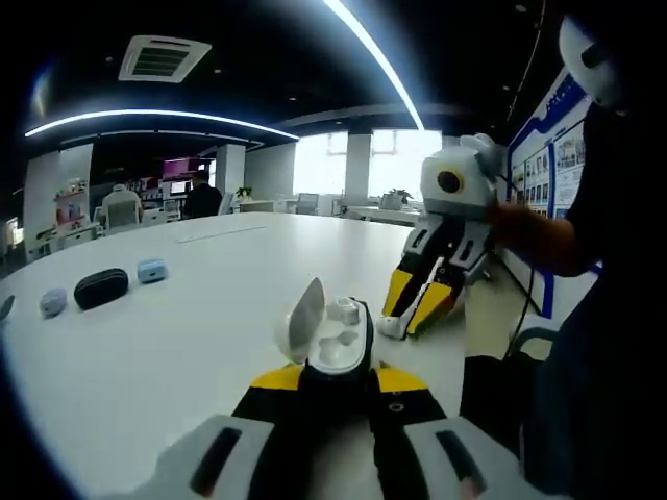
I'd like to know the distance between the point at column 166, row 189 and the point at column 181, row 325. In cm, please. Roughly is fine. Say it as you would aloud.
three hundred forty-seven centimetres
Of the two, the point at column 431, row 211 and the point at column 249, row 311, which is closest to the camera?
the point at column 249, row 311
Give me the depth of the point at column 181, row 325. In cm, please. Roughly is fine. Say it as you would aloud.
fifteen centimetres
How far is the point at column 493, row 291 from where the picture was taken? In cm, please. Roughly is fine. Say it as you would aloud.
two hundred eleven centimetres
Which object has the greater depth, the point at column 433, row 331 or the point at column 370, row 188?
the point at column 370, row 188
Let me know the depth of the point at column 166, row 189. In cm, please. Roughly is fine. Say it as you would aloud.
two hundred thirty-eight centimetres
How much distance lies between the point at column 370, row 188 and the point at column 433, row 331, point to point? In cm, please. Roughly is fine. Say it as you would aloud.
four hundred eighty-one centimetres
